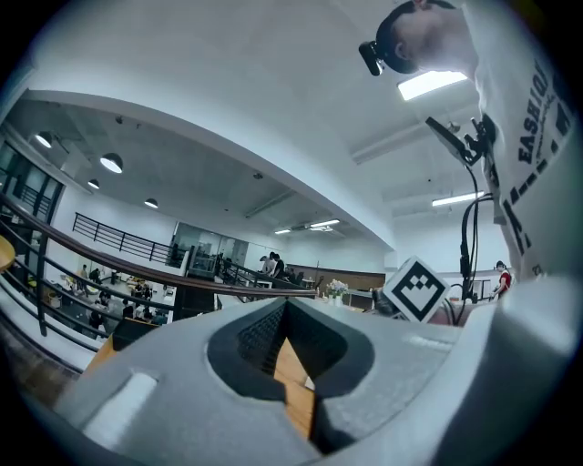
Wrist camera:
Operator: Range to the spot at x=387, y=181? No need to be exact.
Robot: I'd estimate 288 centimetres.
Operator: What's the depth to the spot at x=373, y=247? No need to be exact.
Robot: Its depth is about 443 centimetres.
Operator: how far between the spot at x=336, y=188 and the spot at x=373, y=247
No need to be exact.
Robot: About 357 centimetres.
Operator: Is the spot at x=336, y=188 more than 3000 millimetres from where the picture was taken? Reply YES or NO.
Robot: NO
